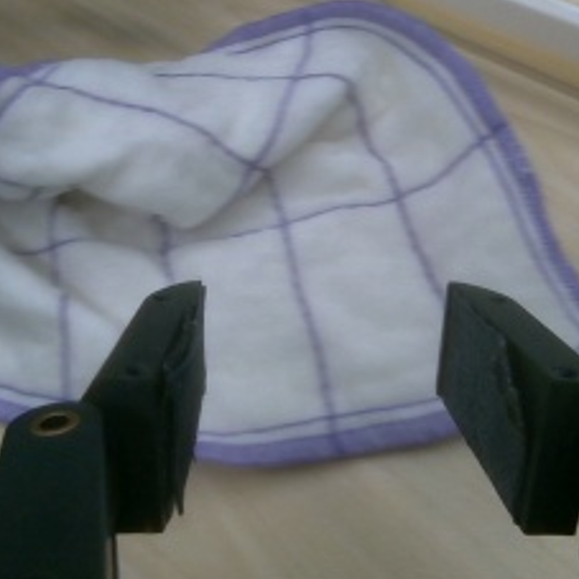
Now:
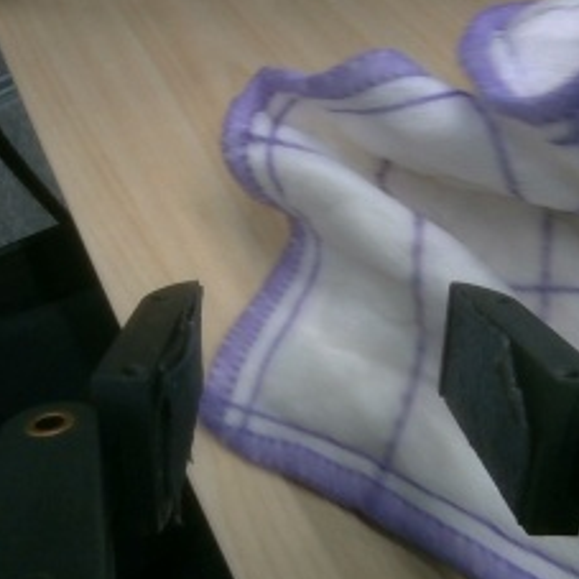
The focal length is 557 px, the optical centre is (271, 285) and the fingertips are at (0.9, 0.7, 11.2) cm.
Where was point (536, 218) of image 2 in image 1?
[48, 205]
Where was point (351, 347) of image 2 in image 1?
out of view
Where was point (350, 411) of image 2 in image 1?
out of view
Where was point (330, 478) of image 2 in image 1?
out of view
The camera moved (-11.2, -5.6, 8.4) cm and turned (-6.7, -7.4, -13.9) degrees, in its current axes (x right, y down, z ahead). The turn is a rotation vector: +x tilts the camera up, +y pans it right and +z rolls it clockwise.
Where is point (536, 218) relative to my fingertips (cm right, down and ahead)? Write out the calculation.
Match in image 1: (48, 205)
Lens distortion: small
Without the rotation = (48, 205) rotated by (6.7, 7.4, 13.9) degrees = (155, 100)
Shift in x = 155 - 536 = -381 px
Pixels from centre = 155 - 271 = -116 px
Depth = (focal length * move right - pixels from centre * move ahead) / shift = (557 * (-11.2) - (-116) * 8.4) / (-381) = (-6238.4 - (-974.4)) / (-381) = -5264 / (-381) = 13.8 cm
Right of the camera = (x - centre x) * depth / focal length = (536 - 271) * 13.8 / 557 = 6.6 cm
Down from the camera = (y - centre y) * depth / focal length = (218 - 285) * 13.8 / 557 = -1.7 cm
Offset = (right, down, depth) - fingertips = (6.6, -1.7, 13.8) - (0.9, 0.7, 11.2) = (5.7, -2.4, 2.6) cm
Would closing now pinch that exact spot? no
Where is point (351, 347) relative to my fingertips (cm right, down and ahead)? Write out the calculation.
Match in image 1: out of view, so can't triangulate
Estimated depth ~ 13.5 cm
Right of the camera = (x - centre x) * depth / focal length = (351 - 271) * 13.5 / 557 = 1.9 cm
Down from the camera = (y - centre y) * depth / focal length = (347 - 285) * 13.5 / 557 = 1.5 cm
Offset = (right, down, depth) - fingertips = (1.9, 1.5, 13.5) - (0.9, 0.7, 11.2) = (1.0, 0.8, 2.3) cm
Would closing now pinch that exact spot? no
